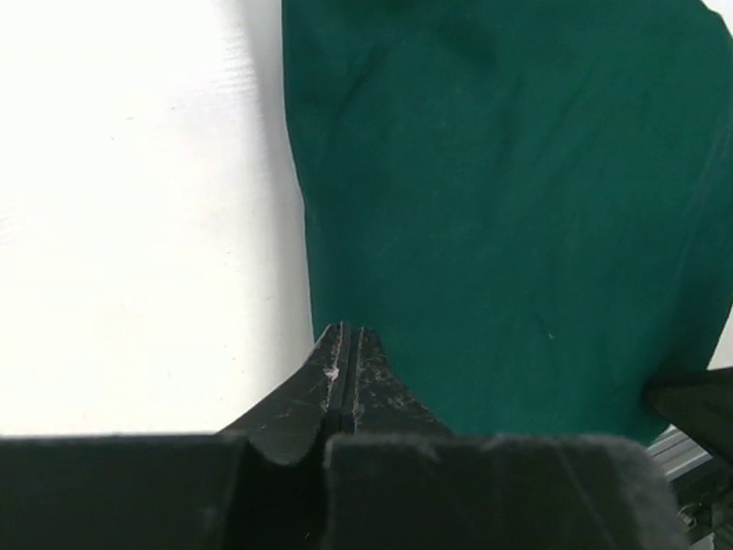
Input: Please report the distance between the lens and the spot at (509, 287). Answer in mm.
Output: Somewhere near 288 mm.
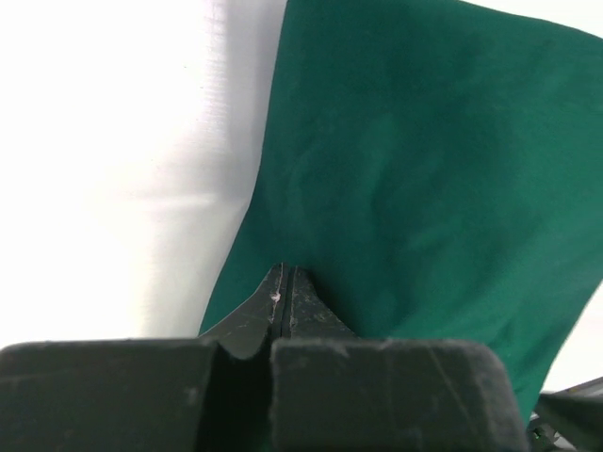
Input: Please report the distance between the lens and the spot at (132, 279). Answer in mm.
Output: Somewhere near 179 mm.
